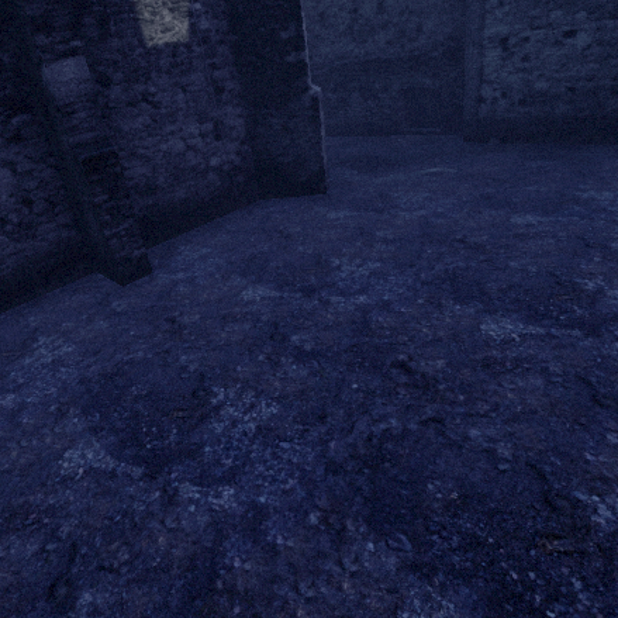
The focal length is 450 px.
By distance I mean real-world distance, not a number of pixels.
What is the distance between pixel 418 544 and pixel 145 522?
83.2 inches

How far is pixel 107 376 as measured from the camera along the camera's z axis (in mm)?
5421

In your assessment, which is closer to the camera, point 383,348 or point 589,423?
point 589,423

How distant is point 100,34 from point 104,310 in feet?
15.8

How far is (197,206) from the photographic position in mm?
9612

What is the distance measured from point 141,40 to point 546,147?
31.5ft

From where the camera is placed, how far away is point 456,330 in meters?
5.50

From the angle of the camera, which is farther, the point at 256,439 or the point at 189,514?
the point at 256,439

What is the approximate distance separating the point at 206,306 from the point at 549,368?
435 cm

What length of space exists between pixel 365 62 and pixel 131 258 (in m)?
11.0

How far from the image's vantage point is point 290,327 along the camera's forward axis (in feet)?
19.4

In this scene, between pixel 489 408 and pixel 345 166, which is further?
pixel 345 166

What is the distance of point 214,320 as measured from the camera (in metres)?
6.29

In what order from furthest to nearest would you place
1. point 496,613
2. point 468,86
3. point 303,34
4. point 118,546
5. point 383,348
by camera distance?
point 468,86 > point 303,34 > point 383,348 > point 118,546 > point 496,613

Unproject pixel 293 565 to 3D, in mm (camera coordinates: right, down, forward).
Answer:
(-135, 1791, 3342)

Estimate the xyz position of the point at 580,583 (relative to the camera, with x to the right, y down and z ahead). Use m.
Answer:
(1.64, 1.67, 3.15)

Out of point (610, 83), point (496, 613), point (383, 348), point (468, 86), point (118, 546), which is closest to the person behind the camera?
point (496, 613)

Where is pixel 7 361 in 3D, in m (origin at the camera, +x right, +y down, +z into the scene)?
(-4.27, 0.73, 5.97)

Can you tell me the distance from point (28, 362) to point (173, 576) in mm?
4037

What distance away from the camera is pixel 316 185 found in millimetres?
10520

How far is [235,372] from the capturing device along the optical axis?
17.2ft

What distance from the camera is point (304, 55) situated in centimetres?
904

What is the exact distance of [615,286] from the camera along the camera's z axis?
591cm
